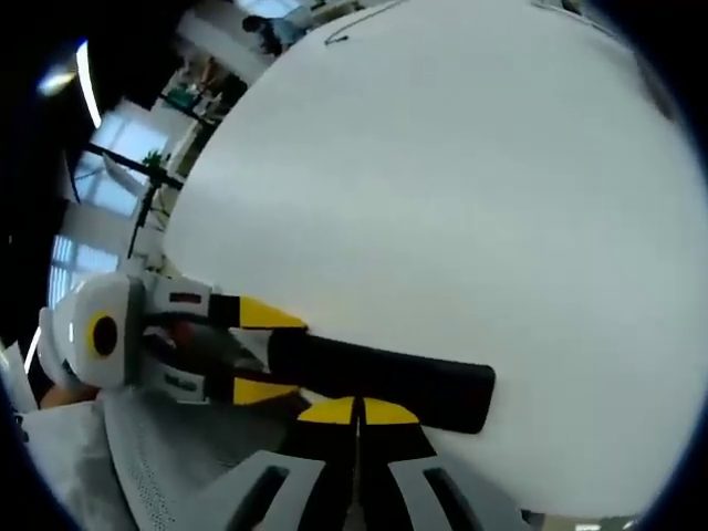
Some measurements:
<question>Give me the depth of the spot at (522, 278). Report lengths in meters.</question>
<answer>~0.108 m</answer>
<question>Which of these is closer to the viewer: the remote located at (387, 381) or the spot at (191, 209)?</question>
<answer>The remote located at (387, 381)</answer>
<question>camera to the spot at (326, 136) distance pls
Report lengths in meters.</question>
<answer>~0.221 m</answer>
<question>how far away is the spot at (230, 156) from the camera in this shot
Report lengths in meters.</question>
<answer>~0.367 m</answer>
<question>I'd like the distance from the camera to the spot at (410, 302). Report lengths in meters.</question>
<answer>~0.139 m</answer>
<question>Where along the depth axis is the spot at (351, 142), counting from the camera, in meters?</question>
<answer>~0.199 m</answer>
<question>What is the direct line distance between the spot at (230, 156) and the remote located at (387, 381), in meters?</question>
<answer>~0.474 m</answer>
<question>i need the depth for the spot at (401, 86)
Report lengths in meters.</question>
<answer>~0.187 m</answer>
